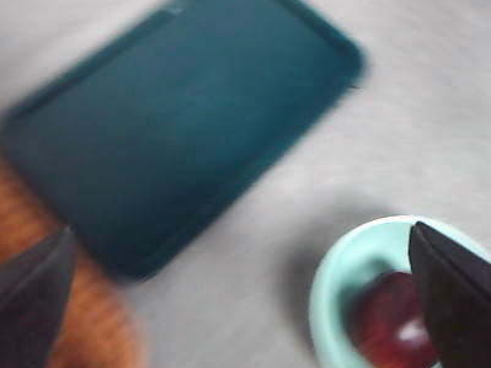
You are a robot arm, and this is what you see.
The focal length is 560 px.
[INFO] the teal bowl @ (x=373, y=250) lateral side relative to the gripper: Right.
[INFO] the teal bowl @ (x=373, y=250) forward distance from tips along the gripper's pointing direction: 9 in.
